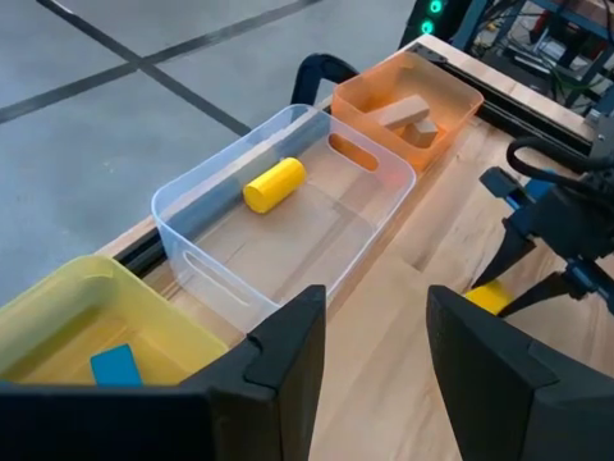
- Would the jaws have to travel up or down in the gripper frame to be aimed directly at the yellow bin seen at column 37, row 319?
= down
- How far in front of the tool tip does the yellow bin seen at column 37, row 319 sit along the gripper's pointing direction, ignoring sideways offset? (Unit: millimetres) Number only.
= 126
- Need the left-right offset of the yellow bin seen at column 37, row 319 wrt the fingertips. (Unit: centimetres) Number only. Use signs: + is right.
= -20.3
